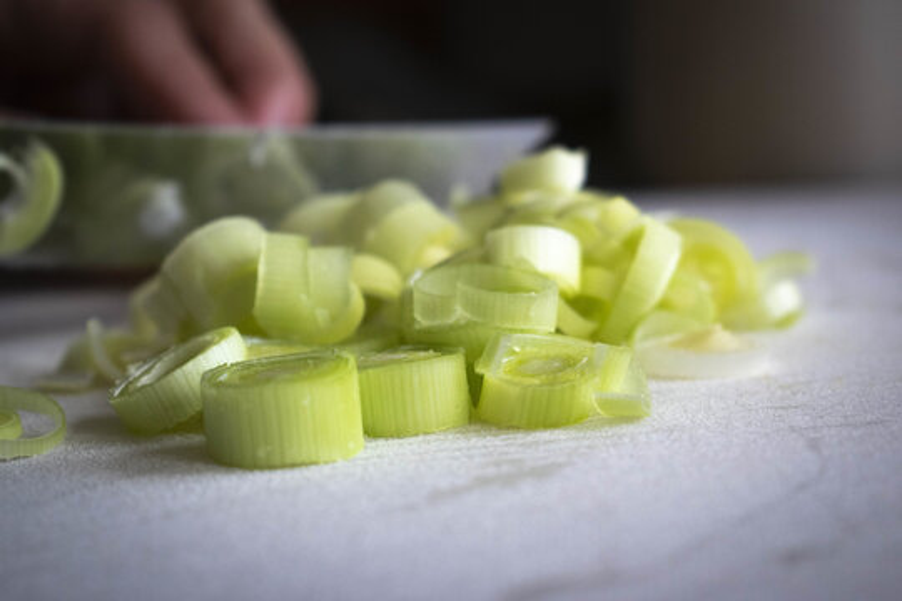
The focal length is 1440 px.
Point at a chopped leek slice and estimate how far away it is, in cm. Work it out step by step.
Position in the image: (558, 381)
Endpoints: (483, 379), (647, 386)
Span in the image = sqrt((647 - 483)^2 + (386 - 379)^2) = 164 px
True span: about 3.0 cm
Depth = focal length * true span / span in the image = 1440 * 3.0 / 164 = 26.3 cm
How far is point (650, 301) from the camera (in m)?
0.30
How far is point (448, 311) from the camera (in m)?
0.28
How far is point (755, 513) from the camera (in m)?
0.22
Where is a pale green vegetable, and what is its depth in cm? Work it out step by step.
Position in the image: (284, 411)
Endpoints: (204, 419), (359, 403)
Span in the image = sqrt((359 - 204)^2 + (419 - 403)^2) = 156 px
True span: about 2.6 cm
Depth = focal length * true span / span in the image = 1440 * 2.6 / 156 = 24.0 cm
